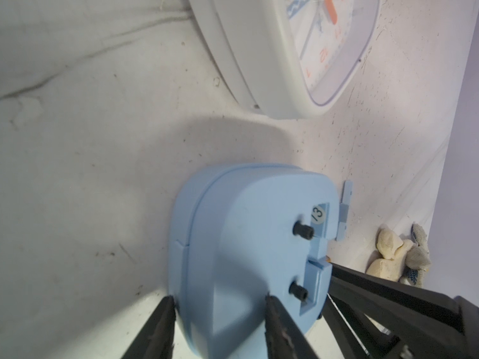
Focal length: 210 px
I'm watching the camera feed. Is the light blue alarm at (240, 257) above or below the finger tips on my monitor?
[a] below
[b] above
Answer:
[b]
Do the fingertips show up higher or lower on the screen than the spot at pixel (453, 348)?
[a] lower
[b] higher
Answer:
[b]
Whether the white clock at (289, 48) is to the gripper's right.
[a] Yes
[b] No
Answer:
[a]
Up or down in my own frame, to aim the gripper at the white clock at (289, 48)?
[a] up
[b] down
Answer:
[a]
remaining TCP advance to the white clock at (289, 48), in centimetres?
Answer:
2.5 centimetres
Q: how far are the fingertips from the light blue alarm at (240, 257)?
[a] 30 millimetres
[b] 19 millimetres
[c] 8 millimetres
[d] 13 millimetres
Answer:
[a]
